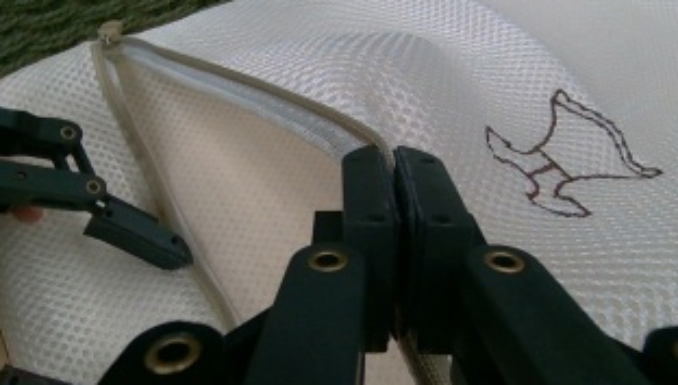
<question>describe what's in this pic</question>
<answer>Black gripper jaws are closed on the edge of an open zipper on a white mesh bag with a dark outline design, and another black gripper is at the left.</answer>
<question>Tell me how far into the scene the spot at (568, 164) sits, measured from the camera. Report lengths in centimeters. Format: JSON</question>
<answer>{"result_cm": 23.9}</answer>
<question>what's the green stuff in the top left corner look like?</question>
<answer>dark green, textured, like carpet or turf</answer>
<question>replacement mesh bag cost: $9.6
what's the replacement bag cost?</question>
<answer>$9.6</answer>
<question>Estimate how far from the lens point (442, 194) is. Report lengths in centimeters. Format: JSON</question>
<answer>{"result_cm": 9.0}</answer>
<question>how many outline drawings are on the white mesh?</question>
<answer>one</answer>
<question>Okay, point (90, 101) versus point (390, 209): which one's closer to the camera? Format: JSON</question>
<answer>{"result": "point (390, 209)"}</answer>
